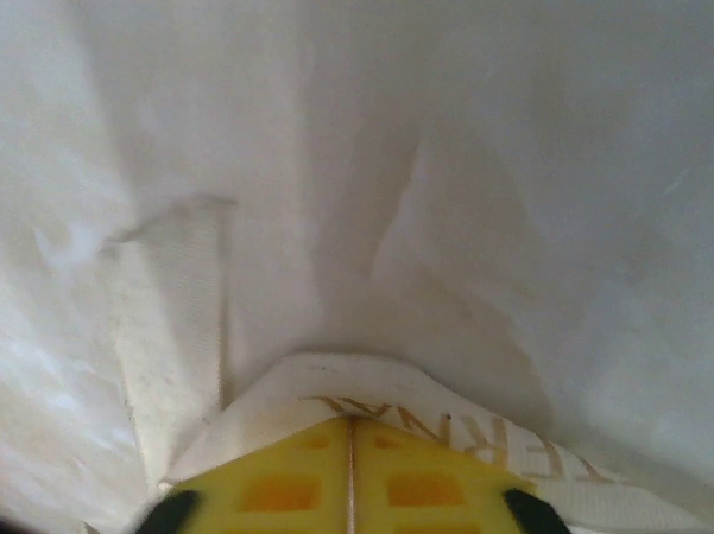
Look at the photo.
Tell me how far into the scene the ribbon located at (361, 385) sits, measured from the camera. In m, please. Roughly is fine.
0.08 metres or so.
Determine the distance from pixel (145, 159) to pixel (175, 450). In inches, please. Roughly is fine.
Best guess: 3 inches.
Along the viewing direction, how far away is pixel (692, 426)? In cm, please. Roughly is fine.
I'd say 7 centimetres.
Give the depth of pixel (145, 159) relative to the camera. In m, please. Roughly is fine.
The depth is 0.07 metres.
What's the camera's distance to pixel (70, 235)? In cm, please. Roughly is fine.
Around 8 centimetres.
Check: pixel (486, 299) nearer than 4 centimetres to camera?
no
